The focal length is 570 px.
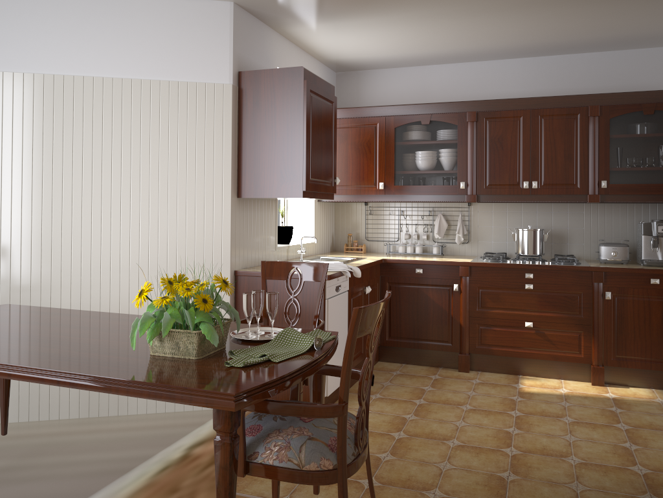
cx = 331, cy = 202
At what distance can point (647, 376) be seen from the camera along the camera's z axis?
386cm

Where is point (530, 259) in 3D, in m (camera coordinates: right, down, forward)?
(1.50, 0.42, 4.31)

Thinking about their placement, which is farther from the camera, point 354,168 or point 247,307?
point 354,168

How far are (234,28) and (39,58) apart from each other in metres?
1.11

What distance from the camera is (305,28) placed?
13.1 ft

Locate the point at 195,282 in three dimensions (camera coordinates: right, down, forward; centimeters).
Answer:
(-42, 24, 177)

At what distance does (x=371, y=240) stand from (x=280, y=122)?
6.48 ft

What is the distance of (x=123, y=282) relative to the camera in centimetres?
332

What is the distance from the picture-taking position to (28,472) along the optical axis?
8.48 ft

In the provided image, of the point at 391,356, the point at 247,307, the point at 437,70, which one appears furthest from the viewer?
the point at 437,70

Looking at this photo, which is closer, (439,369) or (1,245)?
(1,245)

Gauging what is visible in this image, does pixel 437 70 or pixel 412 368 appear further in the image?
pixel 437 70

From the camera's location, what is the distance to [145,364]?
5.17 feet

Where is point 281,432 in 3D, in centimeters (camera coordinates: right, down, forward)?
(-14, 63, 156)

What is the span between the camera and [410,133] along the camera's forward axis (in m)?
4.54

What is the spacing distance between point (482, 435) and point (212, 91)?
8.08 ft

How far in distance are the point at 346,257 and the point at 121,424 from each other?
1.97 m

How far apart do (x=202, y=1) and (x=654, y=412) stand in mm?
3637

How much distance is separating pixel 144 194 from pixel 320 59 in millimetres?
2109

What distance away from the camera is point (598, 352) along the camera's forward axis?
392 centimetres

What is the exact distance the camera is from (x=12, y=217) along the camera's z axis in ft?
10.5

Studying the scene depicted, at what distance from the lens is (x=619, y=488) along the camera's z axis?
2458 mm

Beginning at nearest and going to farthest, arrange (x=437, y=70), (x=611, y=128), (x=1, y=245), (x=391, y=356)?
(x=1, y=245) < (x=611, y=128) < (x=391, y=356) < (x=437, y=70)
